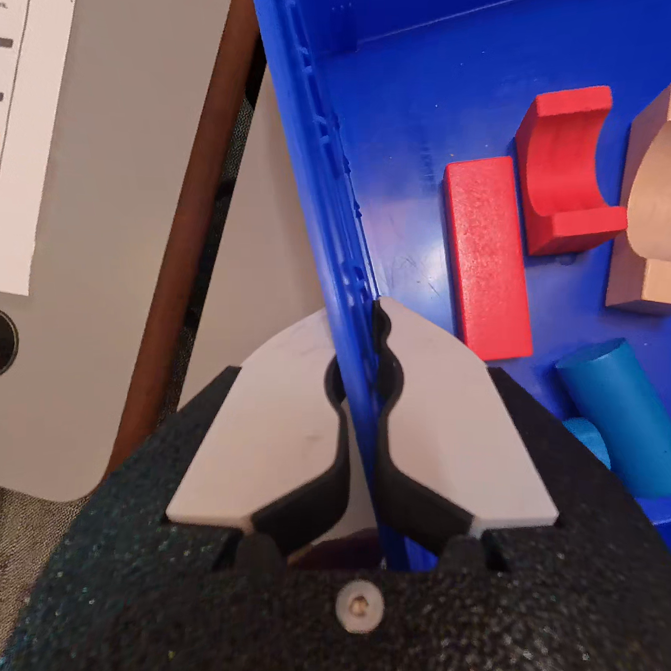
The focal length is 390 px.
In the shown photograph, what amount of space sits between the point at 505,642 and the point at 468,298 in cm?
14.2

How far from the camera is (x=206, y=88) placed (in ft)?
0.63

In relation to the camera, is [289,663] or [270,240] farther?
[270,240]

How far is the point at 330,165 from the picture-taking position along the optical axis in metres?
0.13

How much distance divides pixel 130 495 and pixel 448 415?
0.195 feet

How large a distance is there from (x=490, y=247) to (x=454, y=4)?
0.398ft

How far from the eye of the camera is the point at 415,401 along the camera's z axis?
0.08 meters

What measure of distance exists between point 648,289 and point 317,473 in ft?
0.51

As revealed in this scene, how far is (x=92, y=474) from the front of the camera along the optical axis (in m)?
0.19

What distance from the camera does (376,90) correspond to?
195 mm

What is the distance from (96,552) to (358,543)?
154mm

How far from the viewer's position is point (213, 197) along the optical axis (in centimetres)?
20.9

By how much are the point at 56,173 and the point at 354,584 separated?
9.04 inches

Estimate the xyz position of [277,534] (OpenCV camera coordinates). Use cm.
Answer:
(-0.9, 3.4, 6.8)

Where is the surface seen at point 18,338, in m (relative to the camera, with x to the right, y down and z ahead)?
(-0.150, 0.001, 0.200)

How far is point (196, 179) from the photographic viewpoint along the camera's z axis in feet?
0.65

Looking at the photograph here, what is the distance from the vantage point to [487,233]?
17.0 centimetres

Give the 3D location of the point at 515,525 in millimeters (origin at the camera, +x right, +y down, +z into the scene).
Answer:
(29, 30, 60)

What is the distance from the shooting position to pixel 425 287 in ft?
0.62
